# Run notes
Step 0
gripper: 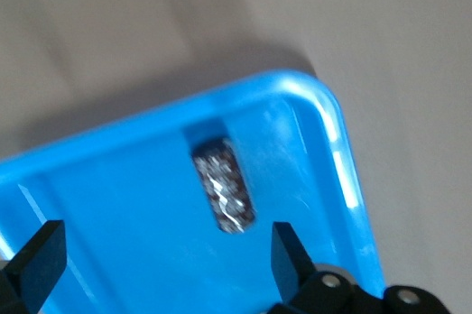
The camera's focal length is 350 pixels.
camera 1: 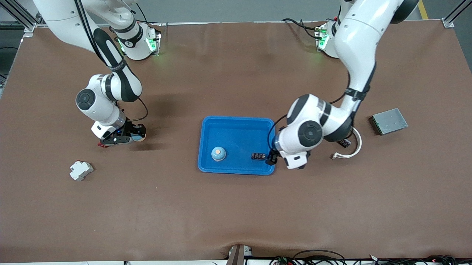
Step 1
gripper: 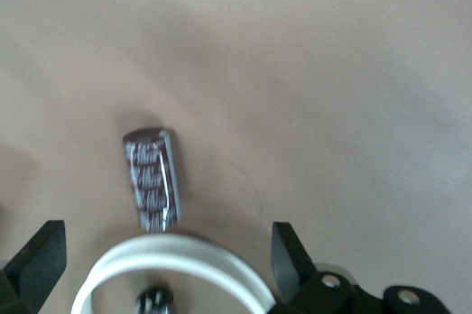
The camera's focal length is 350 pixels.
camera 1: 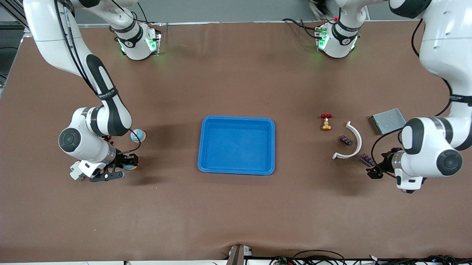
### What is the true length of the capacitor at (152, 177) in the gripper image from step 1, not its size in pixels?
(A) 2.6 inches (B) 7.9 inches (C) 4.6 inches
A

